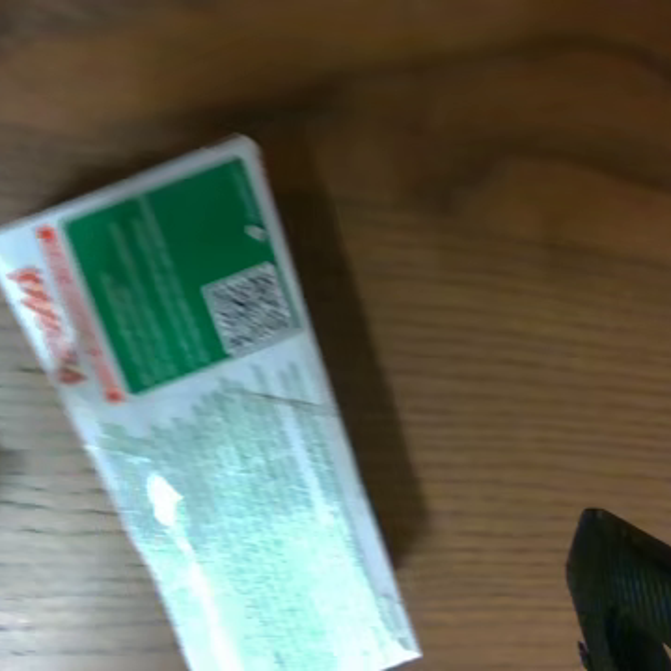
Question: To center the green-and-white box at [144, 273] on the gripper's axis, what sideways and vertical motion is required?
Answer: 2.2 cm left, 3.6 cm up.

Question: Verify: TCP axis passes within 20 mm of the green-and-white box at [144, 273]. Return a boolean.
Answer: False

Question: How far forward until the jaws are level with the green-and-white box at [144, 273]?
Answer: Roughly 3.1 cm.

